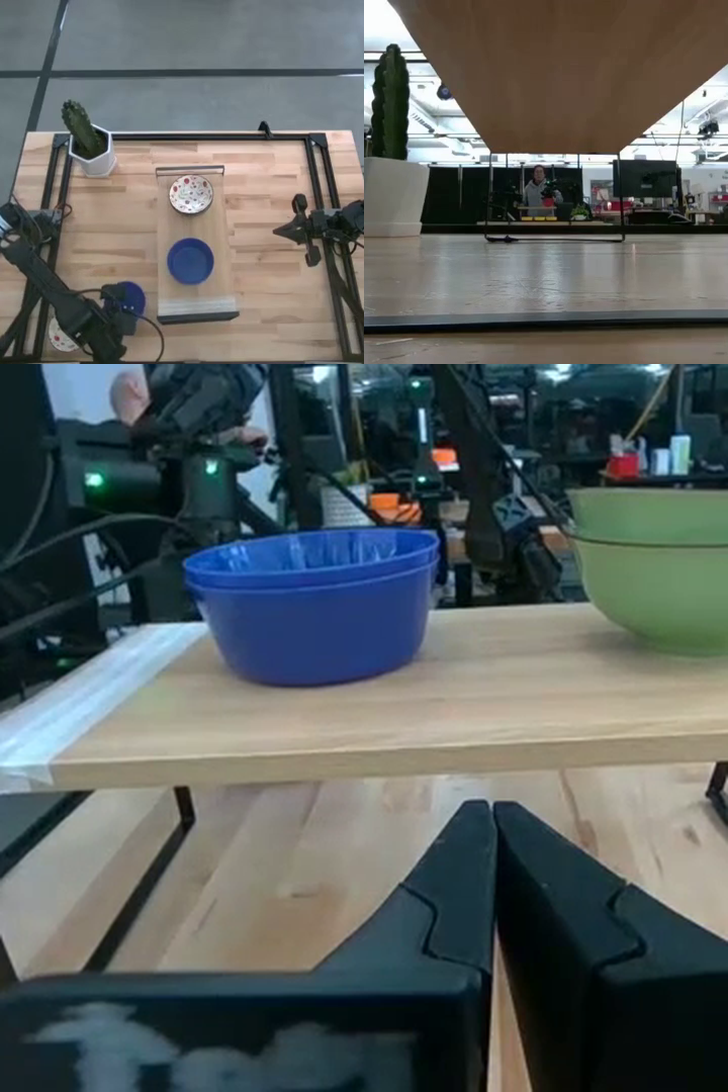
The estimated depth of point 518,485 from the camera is 67 cm.
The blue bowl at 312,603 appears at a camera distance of 27 cm.
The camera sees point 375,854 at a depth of 42 cm.
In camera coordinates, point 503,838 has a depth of 9 cm.
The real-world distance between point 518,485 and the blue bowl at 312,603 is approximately 49 cm.
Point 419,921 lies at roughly 7 cm from the camera.
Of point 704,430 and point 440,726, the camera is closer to point 440,726.
